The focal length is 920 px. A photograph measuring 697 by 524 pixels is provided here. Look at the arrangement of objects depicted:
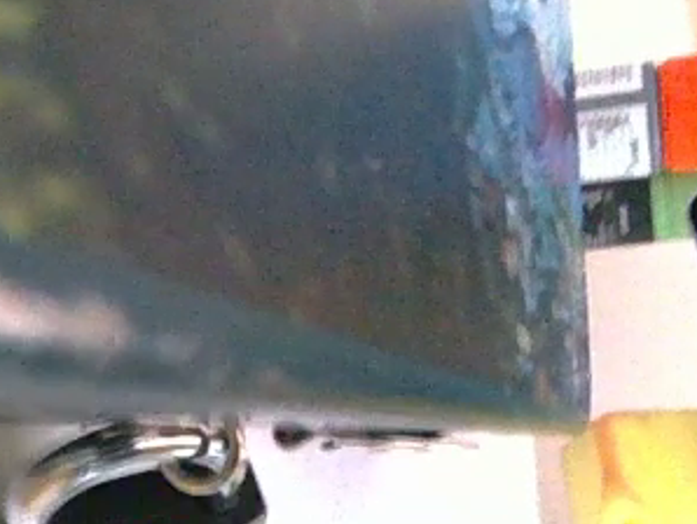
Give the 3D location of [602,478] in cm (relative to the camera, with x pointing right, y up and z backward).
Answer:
(4.4, -3.8, -16.7)

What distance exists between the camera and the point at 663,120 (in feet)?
1.437

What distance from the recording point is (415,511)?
1.098ft

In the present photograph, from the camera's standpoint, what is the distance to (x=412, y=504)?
0.332 m

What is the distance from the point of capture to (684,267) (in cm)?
65.2

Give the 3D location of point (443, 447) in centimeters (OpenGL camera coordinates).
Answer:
(3.8, -7.8, -38.7)

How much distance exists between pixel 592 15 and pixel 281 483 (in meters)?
0.519

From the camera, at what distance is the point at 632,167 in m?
0.452

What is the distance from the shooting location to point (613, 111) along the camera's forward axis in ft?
1.454

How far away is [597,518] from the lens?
0.168 metres

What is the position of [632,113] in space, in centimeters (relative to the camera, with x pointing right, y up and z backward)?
(12.5, 6.6, -44.0)

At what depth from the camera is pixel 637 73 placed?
1.459 ft

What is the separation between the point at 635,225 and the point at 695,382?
0.717 ft

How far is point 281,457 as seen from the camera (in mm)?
224

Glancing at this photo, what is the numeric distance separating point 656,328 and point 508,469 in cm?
18.9
